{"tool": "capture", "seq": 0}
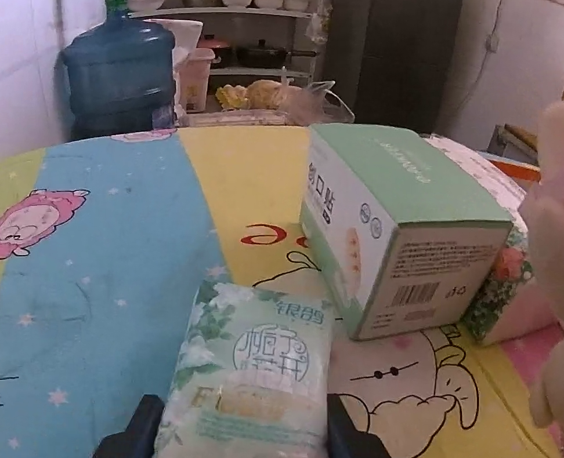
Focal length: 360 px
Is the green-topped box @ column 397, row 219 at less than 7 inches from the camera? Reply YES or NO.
YES.
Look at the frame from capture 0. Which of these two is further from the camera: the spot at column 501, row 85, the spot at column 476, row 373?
The spot at column 501, row 85.
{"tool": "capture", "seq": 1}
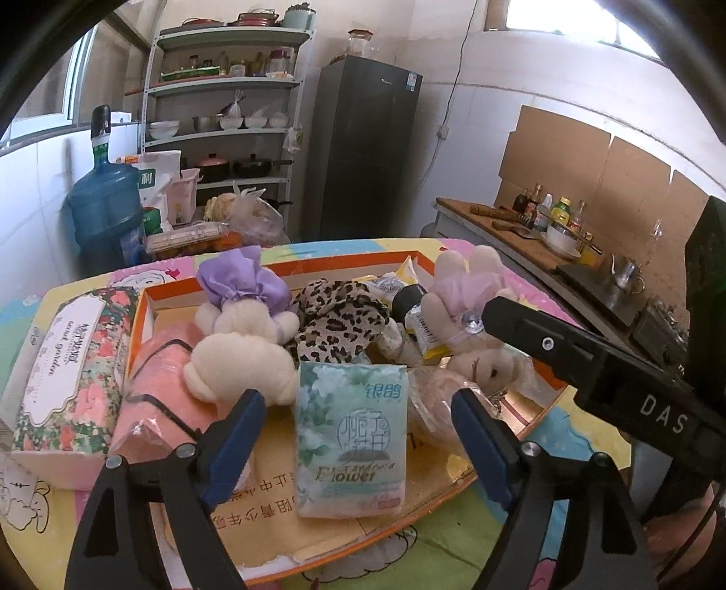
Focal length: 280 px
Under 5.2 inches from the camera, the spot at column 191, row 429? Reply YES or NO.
YES.
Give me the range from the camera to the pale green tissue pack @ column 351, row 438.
4.5 inches.
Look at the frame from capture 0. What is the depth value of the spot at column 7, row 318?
5.3 inches.
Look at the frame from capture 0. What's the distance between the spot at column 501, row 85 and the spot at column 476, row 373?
81.2 inches.
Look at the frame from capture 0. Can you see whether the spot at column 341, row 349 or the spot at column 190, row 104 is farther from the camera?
The spot at column 190, row 104.
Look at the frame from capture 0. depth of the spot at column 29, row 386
4.3 inches.
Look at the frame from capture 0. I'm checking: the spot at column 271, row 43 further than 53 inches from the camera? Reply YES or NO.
YES.
